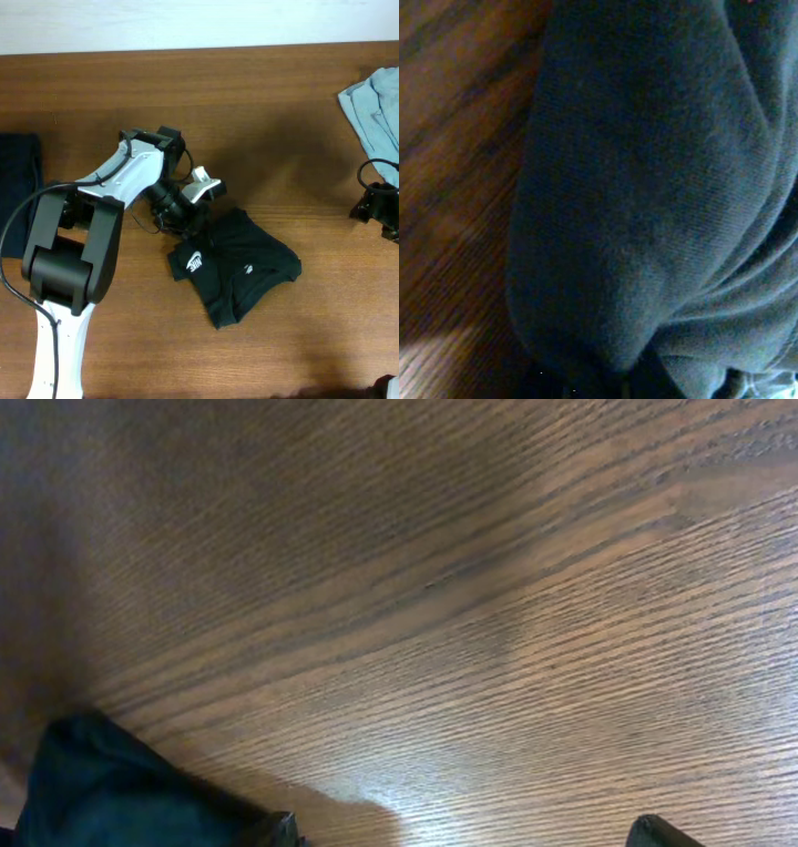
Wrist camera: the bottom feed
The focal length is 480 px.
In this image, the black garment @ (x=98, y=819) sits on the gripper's left.
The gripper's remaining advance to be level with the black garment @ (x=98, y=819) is 0.107 m.
